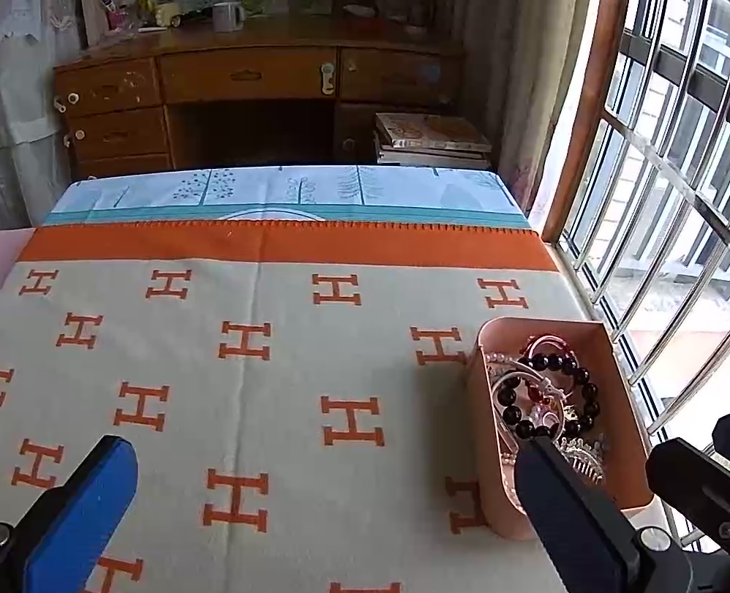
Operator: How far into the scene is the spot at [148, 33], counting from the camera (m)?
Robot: Roughly 1.174 m
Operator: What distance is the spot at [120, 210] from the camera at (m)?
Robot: Roughly 0.529 m
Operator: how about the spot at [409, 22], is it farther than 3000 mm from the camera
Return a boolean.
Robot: False
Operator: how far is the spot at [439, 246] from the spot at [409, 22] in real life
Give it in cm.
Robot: Roughly 105.5 cm
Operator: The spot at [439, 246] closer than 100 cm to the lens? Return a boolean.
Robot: True
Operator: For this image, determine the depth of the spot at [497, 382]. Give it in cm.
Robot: Roughly 33.9 cm
